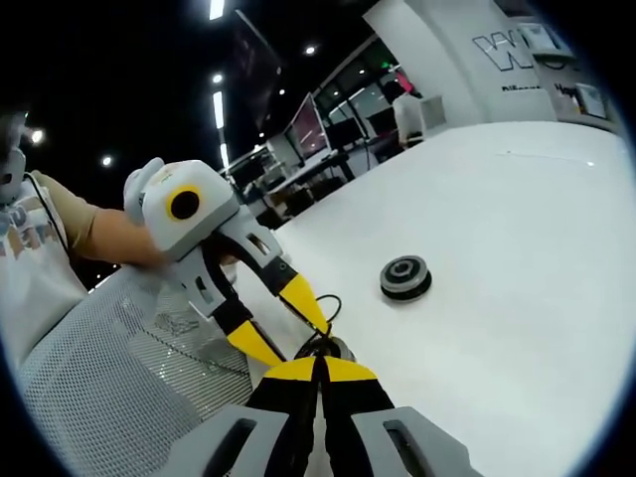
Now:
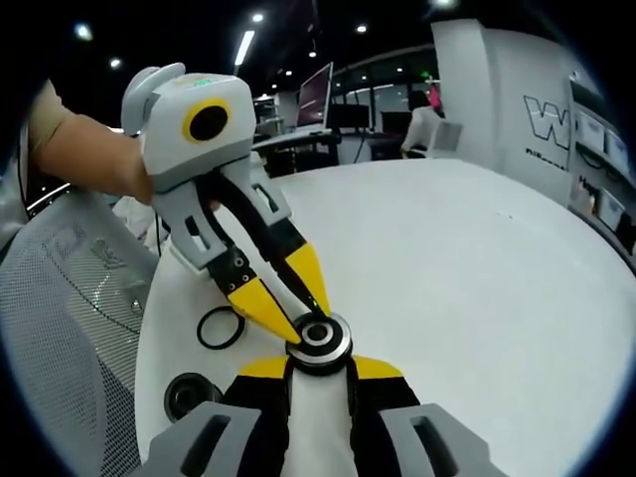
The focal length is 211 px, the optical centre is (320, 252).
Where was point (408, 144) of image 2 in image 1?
[403, 136]
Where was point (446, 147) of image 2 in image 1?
[437, 122]
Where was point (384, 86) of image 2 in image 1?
[357, 93]
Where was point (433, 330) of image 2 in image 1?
[482, 244]
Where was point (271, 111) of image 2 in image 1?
[270, 158]
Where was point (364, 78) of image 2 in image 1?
[336, 93]
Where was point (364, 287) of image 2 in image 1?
[421, 241]
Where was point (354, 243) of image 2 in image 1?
[400, 220]
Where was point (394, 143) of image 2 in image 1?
[391, 141]
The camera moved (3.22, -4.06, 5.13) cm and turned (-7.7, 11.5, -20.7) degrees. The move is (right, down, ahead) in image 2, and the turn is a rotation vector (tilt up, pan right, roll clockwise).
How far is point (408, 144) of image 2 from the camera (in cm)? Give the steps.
Same point in image 1: (403, 136)
Lens distortion: too large to triangulate
Estimated depth: about 152.2 cm
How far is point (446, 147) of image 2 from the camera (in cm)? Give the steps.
Same point in image 1: (437, 122)
Lens distortion: too large to triangulate
Estimated depth: about 143.4 cm
